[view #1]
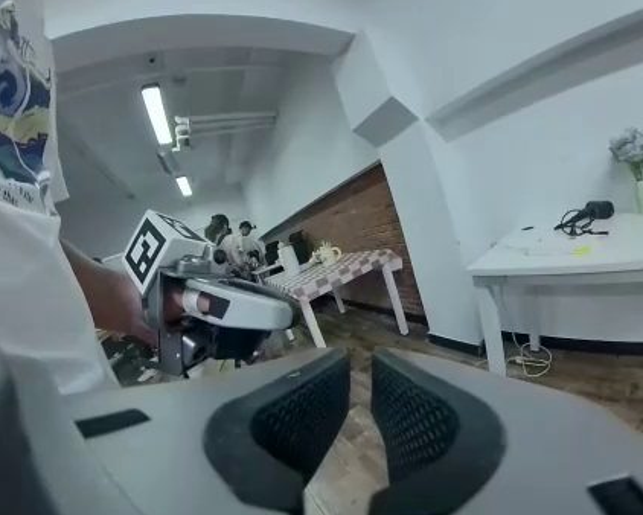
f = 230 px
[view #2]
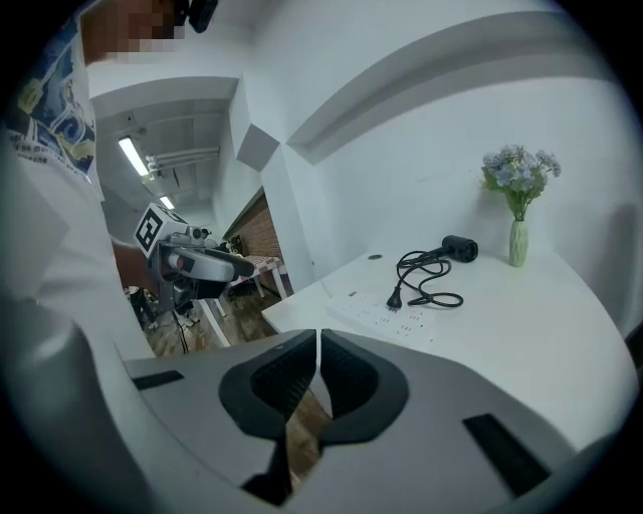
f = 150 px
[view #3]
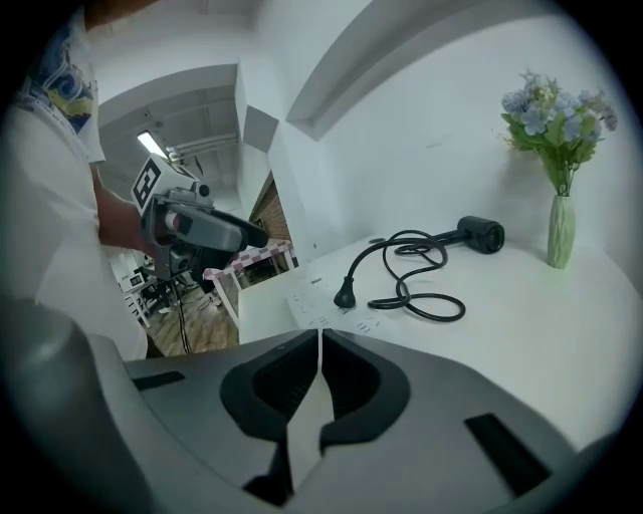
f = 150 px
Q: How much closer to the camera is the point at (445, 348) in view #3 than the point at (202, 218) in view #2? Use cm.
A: 412.6
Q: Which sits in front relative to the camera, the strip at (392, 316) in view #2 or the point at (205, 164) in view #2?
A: strip at (392, 316) in view #2
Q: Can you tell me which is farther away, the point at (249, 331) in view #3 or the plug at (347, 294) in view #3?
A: point at (249, 331) in view #3
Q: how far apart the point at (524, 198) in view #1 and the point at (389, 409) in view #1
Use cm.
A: 133.4
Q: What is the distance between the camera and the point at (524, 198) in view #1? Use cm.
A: 88.1
